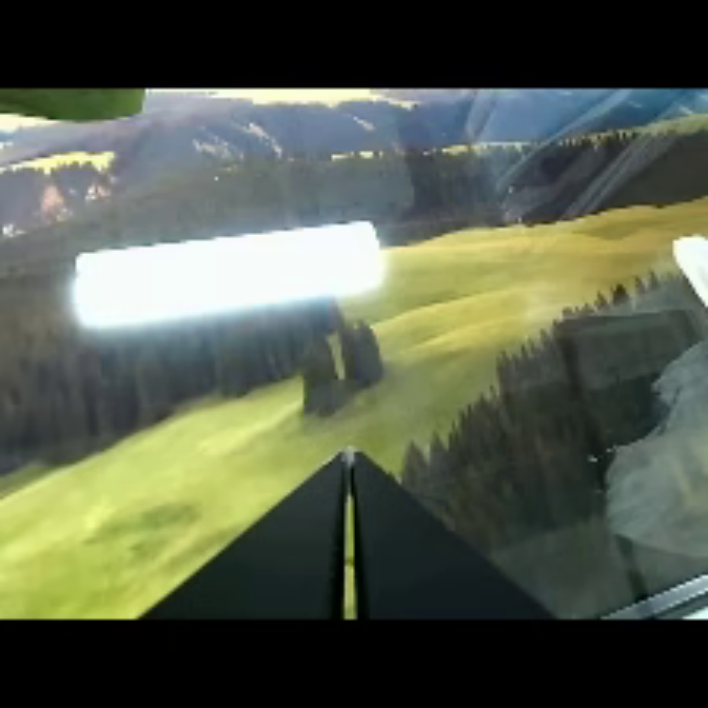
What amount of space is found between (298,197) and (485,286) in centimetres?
17.5

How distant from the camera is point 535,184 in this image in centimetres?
71.3

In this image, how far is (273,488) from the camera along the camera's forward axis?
531 mm

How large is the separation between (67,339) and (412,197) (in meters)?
0.316

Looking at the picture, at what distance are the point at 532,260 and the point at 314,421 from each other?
265 millimetres

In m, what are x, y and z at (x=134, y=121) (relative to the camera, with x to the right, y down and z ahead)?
(-0.154, -0.192, 0.594)

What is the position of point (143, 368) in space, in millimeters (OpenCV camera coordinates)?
(-130, 1, 529)

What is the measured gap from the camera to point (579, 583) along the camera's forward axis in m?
0.587

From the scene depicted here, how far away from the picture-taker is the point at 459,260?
65.2 centimetres

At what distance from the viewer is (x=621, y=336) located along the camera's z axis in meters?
0.676

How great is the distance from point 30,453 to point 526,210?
1.556ft

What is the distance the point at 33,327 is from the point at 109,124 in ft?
0.582

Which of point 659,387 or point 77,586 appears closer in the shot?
point 77,586

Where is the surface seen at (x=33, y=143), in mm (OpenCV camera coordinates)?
(-220, -165, 562)

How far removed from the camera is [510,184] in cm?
70.4

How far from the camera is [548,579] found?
579 millimetres

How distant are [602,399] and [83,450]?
420 millimetres

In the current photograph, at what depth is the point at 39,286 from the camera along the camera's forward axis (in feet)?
1.733

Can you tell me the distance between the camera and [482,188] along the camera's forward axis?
691mm
